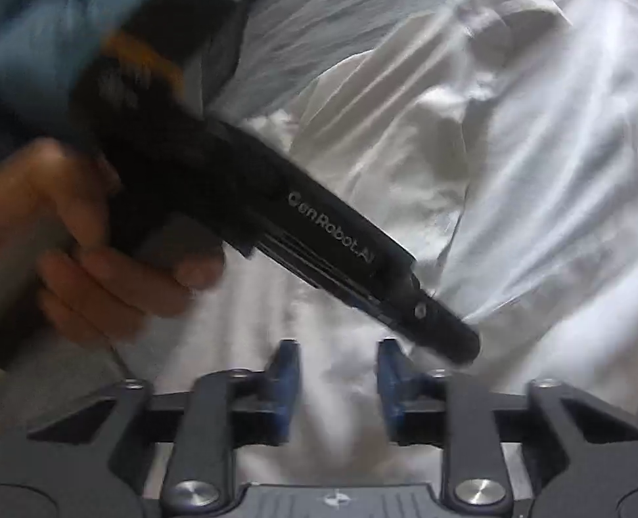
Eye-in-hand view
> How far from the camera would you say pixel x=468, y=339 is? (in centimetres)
21.2
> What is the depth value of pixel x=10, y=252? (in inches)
7.5
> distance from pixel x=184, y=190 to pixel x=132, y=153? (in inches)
1.0
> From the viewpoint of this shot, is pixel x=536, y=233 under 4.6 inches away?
nope
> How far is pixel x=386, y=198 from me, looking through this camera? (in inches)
13.5
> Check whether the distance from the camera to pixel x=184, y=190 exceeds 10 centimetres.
yep
